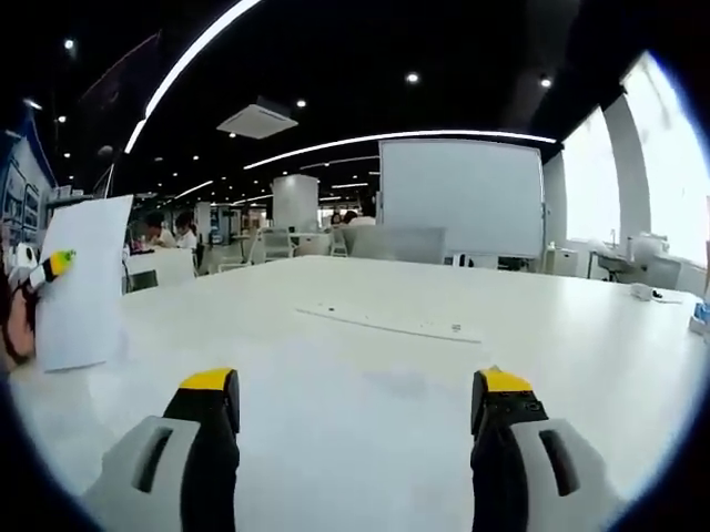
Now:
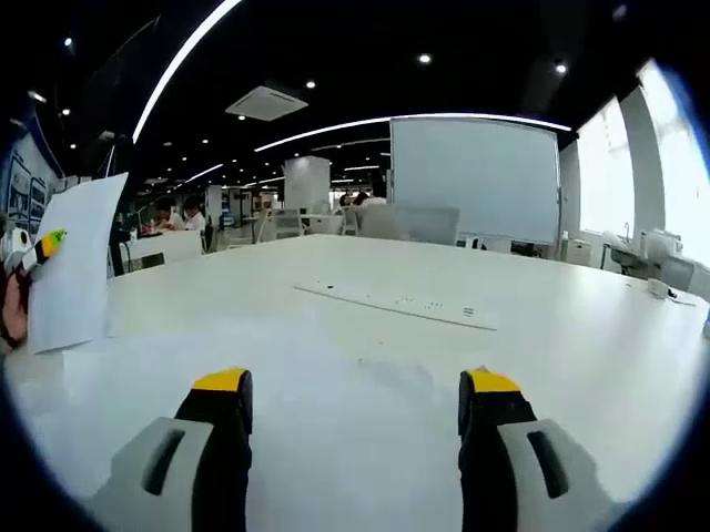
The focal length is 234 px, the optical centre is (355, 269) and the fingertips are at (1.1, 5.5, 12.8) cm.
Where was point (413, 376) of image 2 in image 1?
[412, 386]
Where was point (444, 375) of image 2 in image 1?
[438, 383]
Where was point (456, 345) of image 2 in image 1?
[447, 358]
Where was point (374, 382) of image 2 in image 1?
[371, 395]
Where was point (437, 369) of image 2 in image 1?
[432, 379]
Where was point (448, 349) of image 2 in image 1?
[440, 362]
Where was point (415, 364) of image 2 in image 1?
[411, 376]
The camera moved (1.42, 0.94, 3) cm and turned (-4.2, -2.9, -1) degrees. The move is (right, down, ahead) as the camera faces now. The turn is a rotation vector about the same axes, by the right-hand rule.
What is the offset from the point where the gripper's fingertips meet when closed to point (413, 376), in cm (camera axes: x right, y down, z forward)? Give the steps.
Same point in image 1: (412, 386)
Lens distortion: too large to triangulate
Estimated depth ≈ 15.9 cm
Right of the camera ≈ 4.4 cm
Down from the camera ≈ 8.1 cm
Offset = (right, down, depth) − fingertips = (4.4, 8.1, 15.9) − (1.1, 5.5, 12.8) = (3.3, 2.6, 3.1) cm
Between the fingers? no
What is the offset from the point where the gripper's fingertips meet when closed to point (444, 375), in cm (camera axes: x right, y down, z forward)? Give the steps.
Same point in image 1: (438, 383)
Lens distortion: too large to triangulate
Estimated depth ≈ 15.8 cm
Right of the camera ≈ 6.9 cm
Down from the camera ≈ 8.2 cm
Offset = (right, down, depth) − fingertips = (6.9, 8.2, 15.8) − (1.1, 5.5, 12.8) = (5.8, 2.7, 3.0) cm
Between the fingers? no
